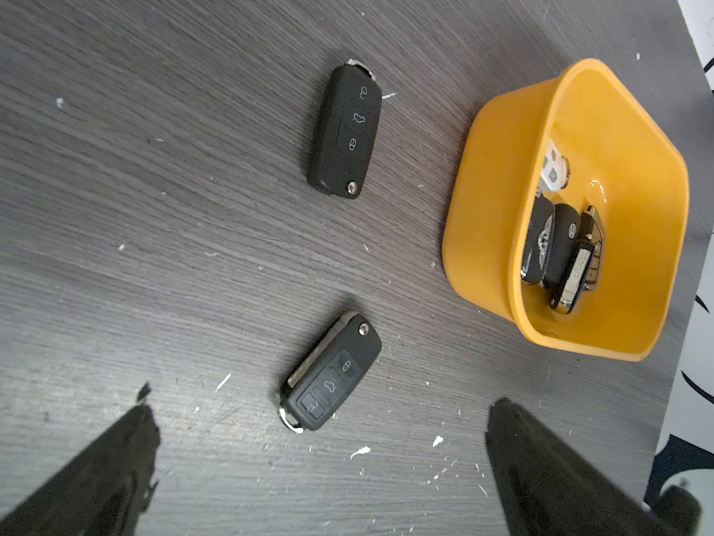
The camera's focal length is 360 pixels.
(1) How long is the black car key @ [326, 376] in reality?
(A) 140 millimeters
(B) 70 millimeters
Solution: (B)
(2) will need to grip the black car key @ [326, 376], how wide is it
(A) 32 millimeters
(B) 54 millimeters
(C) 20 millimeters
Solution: (A)
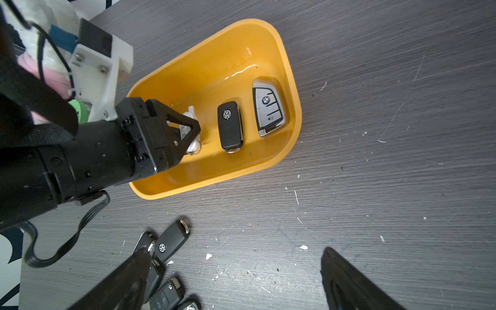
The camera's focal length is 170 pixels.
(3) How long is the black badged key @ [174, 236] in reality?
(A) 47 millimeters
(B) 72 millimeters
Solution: (B)
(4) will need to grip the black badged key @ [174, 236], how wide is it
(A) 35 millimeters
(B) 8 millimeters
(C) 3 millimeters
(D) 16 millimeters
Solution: (A)
